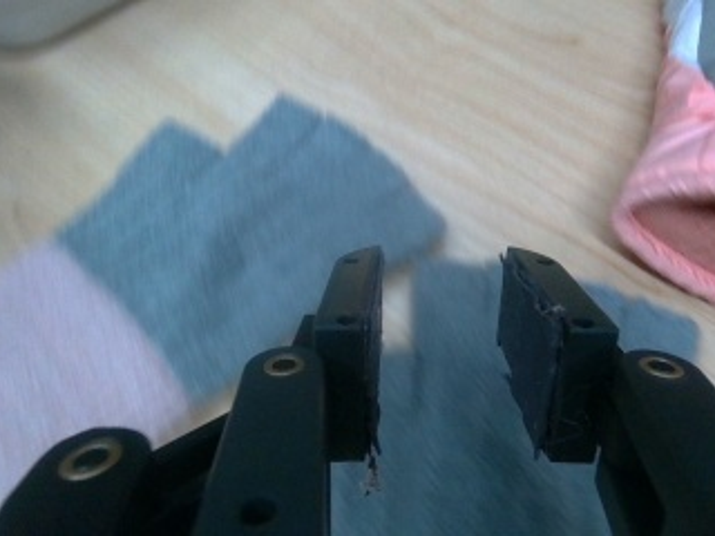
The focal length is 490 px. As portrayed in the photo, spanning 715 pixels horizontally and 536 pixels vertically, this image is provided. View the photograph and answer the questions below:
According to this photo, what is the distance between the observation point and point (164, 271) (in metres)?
0.16

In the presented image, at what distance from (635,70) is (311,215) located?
164 mm

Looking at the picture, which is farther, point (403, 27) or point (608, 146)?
point (403, 27)

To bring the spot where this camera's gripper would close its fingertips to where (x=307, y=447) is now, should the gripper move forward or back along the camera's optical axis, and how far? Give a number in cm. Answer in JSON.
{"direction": "back", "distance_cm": 5.5}

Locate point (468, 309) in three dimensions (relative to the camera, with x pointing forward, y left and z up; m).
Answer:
(0.161, -0.038, -0.014)

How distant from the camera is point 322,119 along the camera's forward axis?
20.0 cm

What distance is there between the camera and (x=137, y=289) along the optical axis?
0.16 m

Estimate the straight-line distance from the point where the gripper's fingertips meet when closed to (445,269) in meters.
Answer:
0.06

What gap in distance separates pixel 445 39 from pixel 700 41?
0.347 feet

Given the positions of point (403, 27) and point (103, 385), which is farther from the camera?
point (403, 27)

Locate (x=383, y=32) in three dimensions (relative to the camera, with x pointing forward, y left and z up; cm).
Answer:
(23.1, -1.3, 11.3)

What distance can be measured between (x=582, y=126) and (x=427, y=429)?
0.14 m

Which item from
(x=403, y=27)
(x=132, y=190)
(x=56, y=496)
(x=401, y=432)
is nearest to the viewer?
(x=56, y=496)

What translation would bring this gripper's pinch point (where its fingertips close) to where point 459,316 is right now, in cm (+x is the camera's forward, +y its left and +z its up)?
(4.9, -1.7, -0.8)

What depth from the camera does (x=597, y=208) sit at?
0.18 m

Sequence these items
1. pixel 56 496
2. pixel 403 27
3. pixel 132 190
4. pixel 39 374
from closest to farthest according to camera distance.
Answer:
pixel 56 496 → pixel 39 374 → pixel 132 190 → pixel 403 27

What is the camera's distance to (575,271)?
0.552 feet

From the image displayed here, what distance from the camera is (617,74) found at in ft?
0.69

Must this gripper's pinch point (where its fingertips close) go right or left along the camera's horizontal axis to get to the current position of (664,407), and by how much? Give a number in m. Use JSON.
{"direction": "right", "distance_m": 0.020}

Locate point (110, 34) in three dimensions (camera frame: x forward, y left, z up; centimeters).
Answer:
(23.9, 11.7, 11.1)

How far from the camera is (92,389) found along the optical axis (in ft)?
0.50

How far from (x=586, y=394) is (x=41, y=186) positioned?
0.692 feet

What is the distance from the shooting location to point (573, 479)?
0.414 ft

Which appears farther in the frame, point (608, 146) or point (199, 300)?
point (608, 146)

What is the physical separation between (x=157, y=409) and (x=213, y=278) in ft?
0.14

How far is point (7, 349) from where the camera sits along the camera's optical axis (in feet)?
0.55
